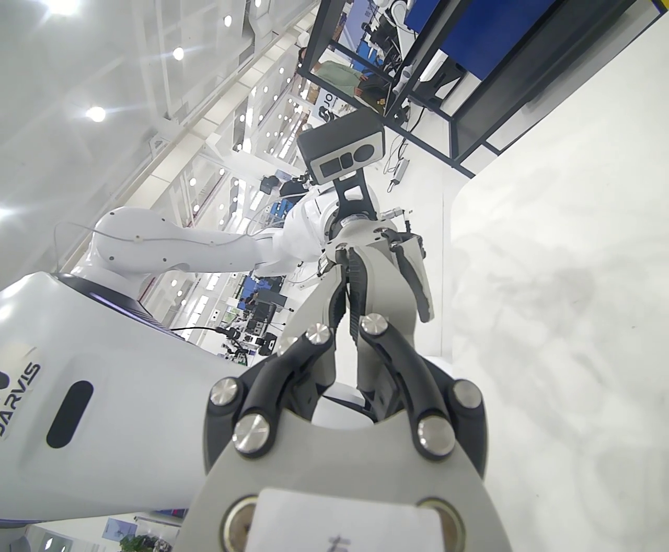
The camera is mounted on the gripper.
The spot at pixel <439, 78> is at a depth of 1.85 metres.
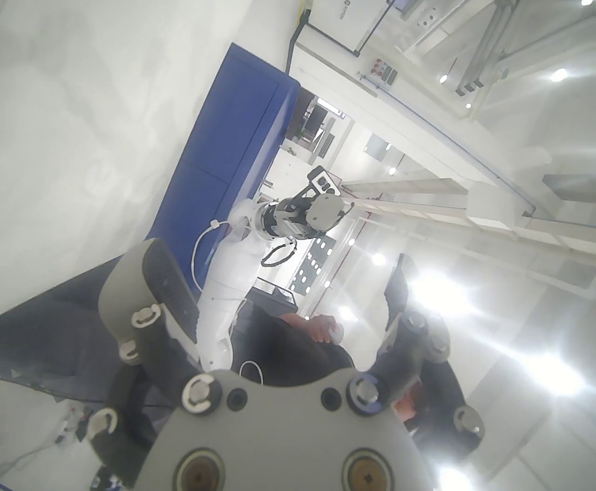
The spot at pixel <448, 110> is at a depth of 3.89 metres.
